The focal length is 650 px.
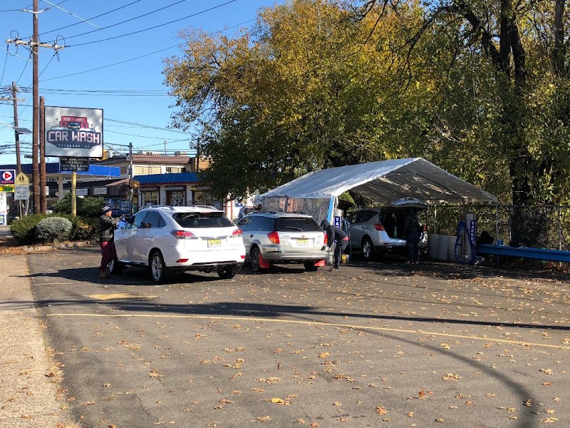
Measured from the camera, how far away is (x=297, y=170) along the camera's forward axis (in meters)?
30.3

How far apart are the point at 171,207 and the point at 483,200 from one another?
1122cm

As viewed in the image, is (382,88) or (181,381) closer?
(181,381)

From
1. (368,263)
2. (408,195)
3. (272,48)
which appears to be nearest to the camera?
(368,263)

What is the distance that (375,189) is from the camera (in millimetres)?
25219

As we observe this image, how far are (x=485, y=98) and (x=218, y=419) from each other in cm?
1500

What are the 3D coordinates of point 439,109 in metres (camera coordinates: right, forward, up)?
(4.61, 19.25, 3.11)

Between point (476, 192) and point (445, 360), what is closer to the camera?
point (445, 360)

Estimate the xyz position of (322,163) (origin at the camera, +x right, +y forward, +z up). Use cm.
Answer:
(171, 2948, 229)

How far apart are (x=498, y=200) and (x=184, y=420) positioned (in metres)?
18.5

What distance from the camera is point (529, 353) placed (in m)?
7.66

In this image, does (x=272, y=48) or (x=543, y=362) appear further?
(x=272, y=48)

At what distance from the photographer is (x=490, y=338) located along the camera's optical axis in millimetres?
8531

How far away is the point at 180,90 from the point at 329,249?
16.0 meters

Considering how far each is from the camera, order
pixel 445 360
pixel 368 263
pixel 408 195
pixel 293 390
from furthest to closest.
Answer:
1. pixel 408 195
2. pixel 368 263
3. pixel 445 360
4. pixel 293 390

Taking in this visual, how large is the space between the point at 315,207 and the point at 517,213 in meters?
6.10

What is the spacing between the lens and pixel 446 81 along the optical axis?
19.1 m

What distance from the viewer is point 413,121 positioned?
20.2 metres

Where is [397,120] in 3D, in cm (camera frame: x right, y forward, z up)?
(366, 2111, 304)

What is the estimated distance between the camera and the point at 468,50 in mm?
20078

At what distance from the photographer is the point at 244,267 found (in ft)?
61.6

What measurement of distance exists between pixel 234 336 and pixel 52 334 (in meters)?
2.53

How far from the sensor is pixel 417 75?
79.6ft
